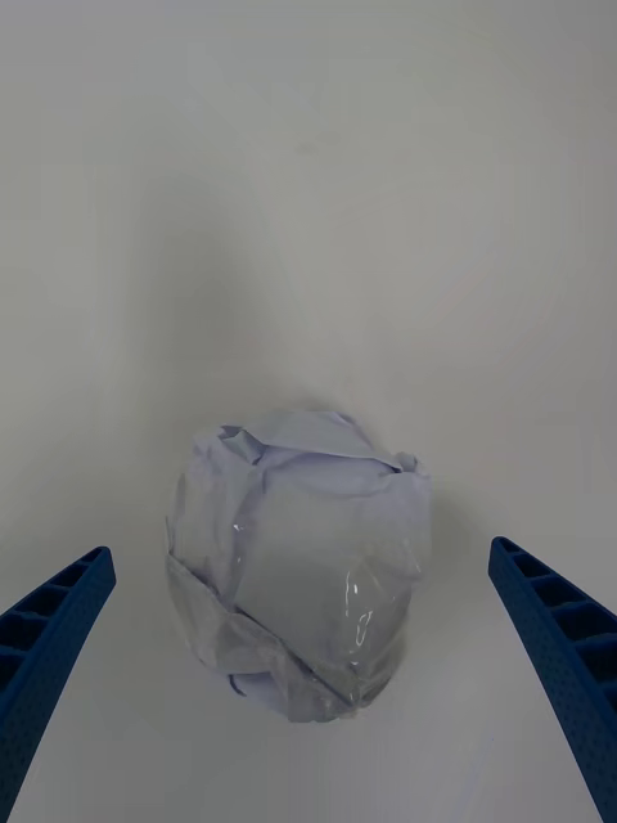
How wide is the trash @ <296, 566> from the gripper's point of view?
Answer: Approx. 6.3cm
